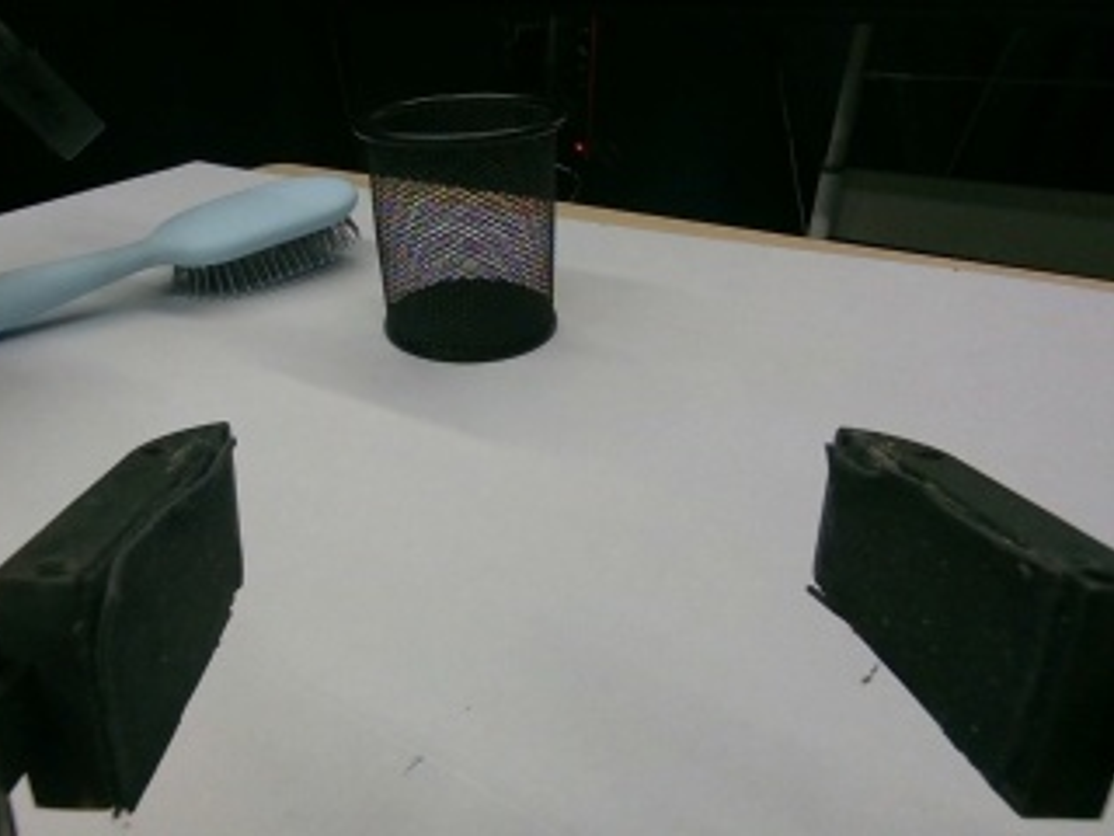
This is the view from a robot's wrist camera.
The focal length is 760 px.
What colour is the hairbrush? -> Light blue
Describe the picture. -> A hairbrush and a mesh holder sit on a white-covered table, with two dark gripper fingers in the foreground.
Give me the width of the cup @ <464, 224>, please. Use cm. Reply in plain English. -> Maybe 7.6 cm.
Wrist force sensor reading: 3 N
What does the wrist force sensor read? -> The wrist force sensor reads 3 N.
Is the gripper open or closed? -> Open
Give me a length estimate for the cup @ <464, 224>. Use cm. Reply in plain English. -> Probably 12.7 cm.
